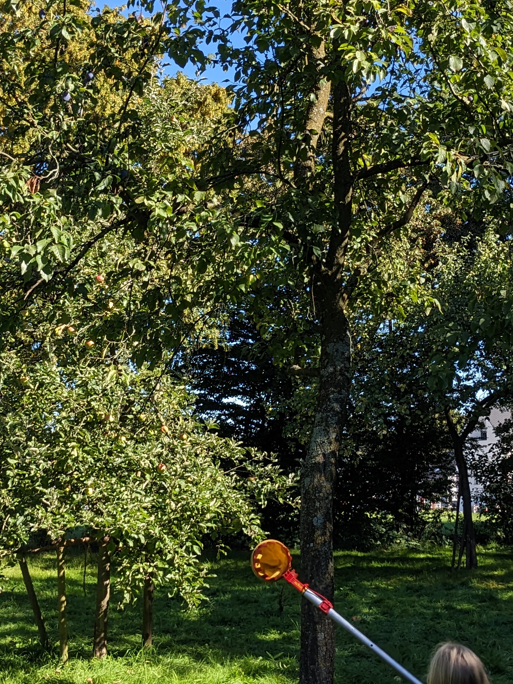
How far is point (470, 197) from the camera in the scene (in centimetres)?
573

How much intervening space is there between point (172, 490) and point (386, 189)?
4.86 meters

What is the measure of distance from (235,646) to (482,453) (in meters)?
12.3

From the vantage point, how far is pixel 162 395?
1184cm

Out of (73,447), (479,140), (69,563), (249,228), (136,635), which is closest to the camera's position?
(479,140)

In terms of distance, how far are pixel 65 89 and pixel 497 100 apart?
111 inches

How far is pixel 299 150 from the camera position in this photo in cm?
680

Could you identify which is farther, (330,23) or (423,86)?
(423,86)

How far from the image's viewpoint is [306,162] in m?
6.85

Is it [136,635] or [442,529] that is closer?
[136,635]

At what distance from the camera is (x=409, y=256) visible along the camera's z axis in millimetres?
17412

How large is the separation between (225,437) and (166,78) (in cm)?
873

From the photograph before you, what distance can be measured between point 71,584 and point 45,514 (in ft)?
28.4

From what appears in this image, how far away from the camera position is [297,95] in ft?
22.5

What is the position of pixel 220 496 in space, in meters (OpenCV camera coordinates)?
(-0.41, 1.81, 11.64)

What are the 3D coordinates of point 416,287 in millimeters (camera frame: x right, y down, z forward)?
(1311, -448, 7841)

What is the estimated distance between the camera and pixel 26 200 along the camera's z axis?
563 centimetres

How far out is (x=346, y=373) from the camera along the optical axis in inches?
261

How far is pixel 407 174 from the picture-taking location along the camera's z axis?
26.1ft

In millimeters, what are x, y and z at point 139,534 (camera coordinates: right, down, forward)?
(-1247, 2037, 10600)

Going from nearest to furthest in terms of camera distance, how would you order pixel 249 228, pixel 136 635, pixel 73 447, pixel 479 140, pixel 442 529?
pixel 479 140 → pixel 249 228 → pixel 73 447 → pixel 136 635 → pixel 442 529

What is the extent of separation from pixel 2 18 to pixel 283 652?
16.3 metres

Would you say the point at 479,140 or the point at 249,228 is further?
the point at 249,228
